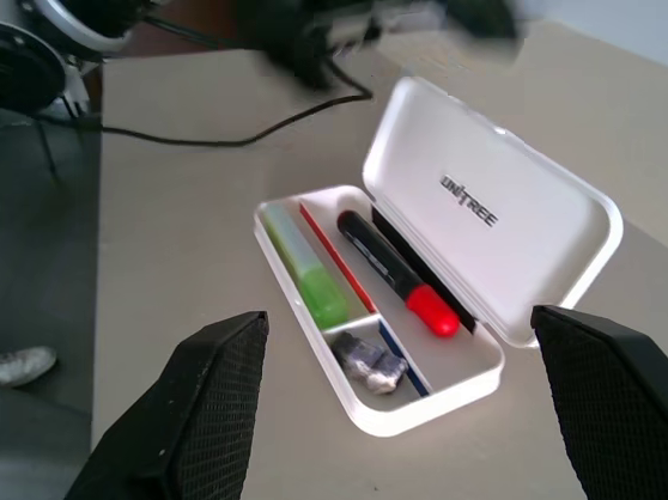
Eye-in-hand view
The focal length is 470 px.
Would shifting the green marker near x=319, y=290 a little to the right in the picture bring it closer to the red marker near x=420, y=298 there?
a. no
b. yes
b
Dragging the mouse pointer from the green marker near x=319, y=290 to the red marker near x=420, y=298 in this image, which way would it move, right or left?
a. left
b. right
b
